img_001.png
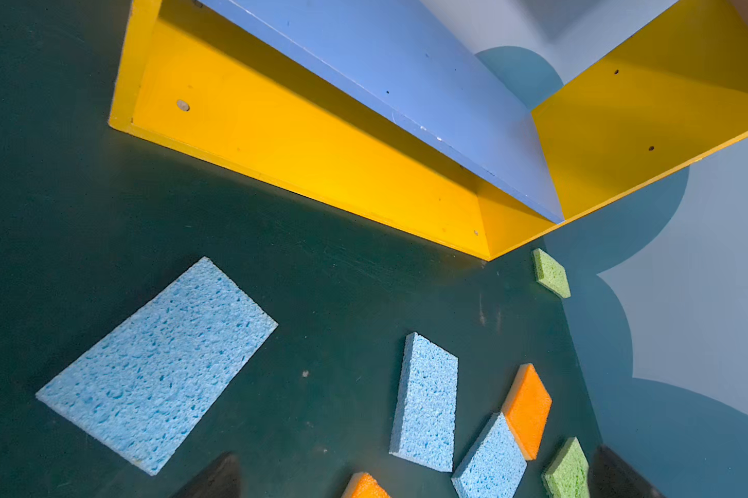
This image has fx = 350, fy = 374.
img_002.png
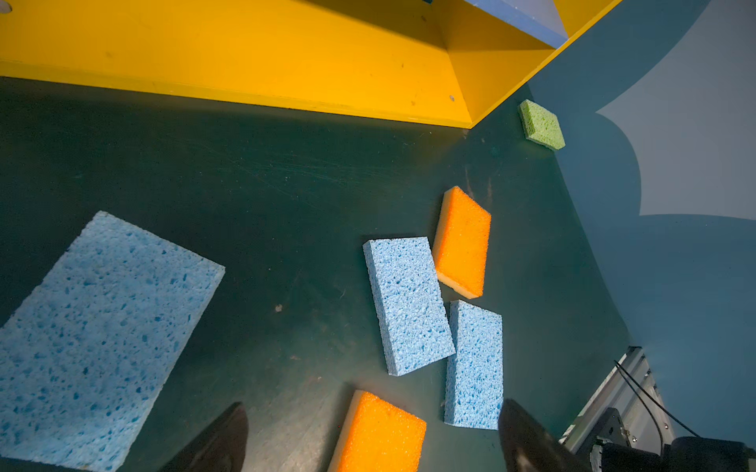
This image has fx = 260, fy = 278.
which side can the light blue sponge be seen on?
Left
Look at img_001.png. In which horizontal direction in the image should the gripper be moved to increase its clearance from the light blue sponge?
Right
